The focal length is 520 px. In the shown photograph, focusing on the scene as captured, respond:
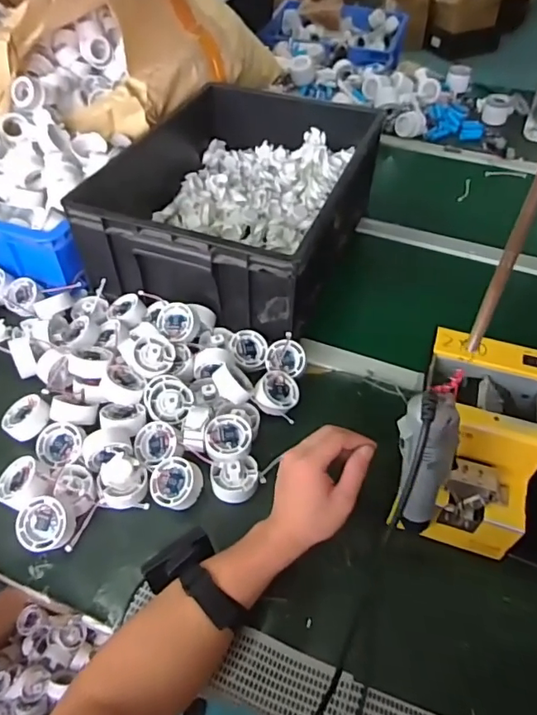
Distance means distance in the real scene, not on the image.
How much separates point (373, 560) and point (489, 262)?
558 millimetres

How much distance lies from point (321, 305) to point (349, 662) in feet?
1.74

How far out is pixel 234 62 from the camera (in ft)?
3.46

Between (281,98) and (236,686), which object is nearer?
(236,686)

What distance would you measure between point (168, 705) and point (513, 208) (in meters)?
1.08

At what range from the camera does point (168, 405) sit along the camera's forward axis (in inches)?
25.18

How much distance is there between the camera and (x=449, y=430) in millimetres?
382

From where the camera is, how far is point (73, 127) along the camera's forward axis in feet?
2.86

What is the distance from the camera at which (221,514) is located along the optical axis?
59.0 centimetres

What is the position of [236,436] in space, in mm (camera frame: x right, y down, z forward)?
(-37, 92, 608)

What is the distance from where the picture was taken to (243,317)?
28.93 inches

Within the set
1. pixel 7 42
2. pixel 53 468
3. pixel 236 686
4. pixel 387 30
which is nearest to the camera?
pixel 236 686

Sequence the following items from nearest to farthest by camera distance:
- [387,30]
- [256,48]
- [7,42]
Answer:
[7,42], [256,48], [387,30]

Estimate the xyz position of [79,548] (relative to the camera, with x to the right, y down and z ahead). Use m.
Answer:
(-0.203, 0.206, 0.562)

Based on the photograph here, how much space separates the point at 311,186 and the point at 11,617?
1.01 meters

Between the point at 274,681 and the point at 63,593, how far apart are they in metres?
0.23

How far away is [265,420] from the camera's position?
65.6 centimetres

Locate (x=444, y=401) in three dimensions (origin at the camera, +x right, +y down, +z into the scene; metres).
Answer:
(0.125, 0.031, 0.372)

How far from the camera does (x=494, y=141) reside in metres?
1.18

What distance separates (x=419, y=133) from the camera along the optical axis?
1180mm

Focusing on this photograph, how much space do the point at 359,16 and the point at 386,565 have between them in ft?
7.27

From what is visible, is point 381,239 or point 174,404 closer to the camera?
point 174,404

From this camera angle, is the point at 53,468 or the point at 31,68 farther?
the point at 31,68
